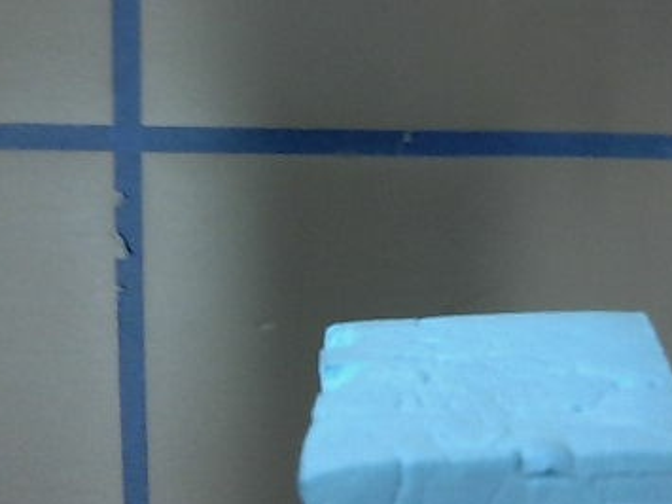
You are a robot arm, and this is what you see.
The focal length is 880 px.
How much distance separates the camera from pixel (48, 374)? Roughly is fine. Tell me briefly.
The depth of pixel (48, 374) is 13 in.
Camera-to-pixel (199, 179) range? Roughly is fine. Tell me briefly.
In camera coordinates, pixel (199, 179) has a depth of 12 in.
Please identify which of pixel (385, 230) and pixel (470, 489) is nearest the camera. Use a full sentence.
Of pixel (385, 230) and pixel (470, 489), the lower depth value goes to pixel (470, 489).
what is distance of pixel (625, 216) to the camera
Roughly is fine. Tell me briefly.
The depth at pixel (625, 216) is 12 in.
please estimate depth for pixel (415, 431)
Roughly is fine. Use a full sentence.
In this image, the depth of pixel (415, 431) is roughly 5 in.
